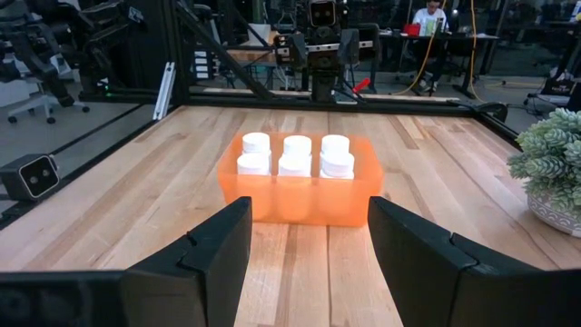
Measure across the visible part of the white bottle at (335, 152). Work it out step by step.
Physical size ≈ 3.2 cm
Opposite edges: (321, 151), (348, 153)
Apparent size = √((348 − 321)² + (153 − 151)²) = 27 px
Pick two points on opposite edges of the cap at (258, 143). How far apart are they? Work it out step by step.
Physical size ≈ 3.1 cm
Opposite edges: (242, 143), (269, 143)
Apparent size = 269 − 242 = 27 px
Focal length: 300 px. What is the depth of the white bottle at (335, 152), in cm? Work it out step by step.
Depth = focal length × physical size / apparent size = 300 × 3.2 / 27 = 35.6 cm
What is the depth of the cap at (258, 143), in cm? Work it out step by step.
Depth = focal length × physical size / apparent size = 300 × 3.1 / 27 = 34.4 cm
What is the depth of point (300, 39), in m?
0.52
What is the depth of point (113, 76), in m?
0.79
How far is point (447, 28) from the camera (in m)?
3.50
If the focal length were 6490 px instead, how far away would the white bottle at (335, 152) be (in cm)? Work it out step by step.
Depth = focal length × physical size / apparent size = 6490 × 3.2 / 27 = 769.2 cm
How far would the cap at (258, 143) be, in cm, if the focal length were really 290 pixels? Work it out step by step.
Depth = focal length × physical size / apparent size = 290 × 3.1 / 27 = 33.3 cm
